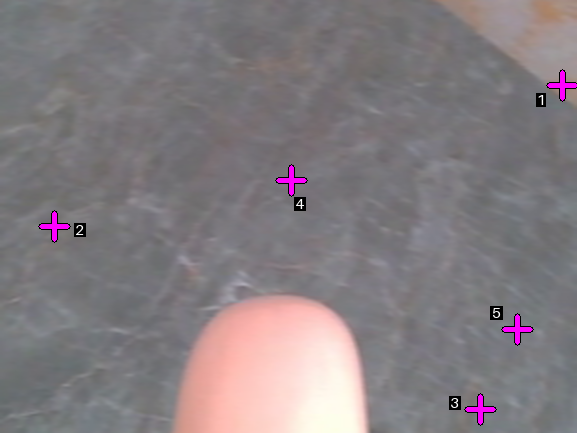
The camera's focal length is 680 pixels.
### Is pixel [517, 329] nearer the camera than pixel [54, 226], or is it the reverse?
pixel [54, 226]

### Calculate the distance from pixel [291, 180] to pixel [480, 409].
16.9 centimetres

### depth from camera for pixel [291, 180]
41.6 centimetres

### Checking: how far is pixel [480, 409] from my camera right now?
35.9 centimetres

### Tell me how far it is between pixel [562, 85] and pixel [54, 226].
47.4 centimetres

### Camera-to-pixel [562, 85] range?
62.2 centimetres

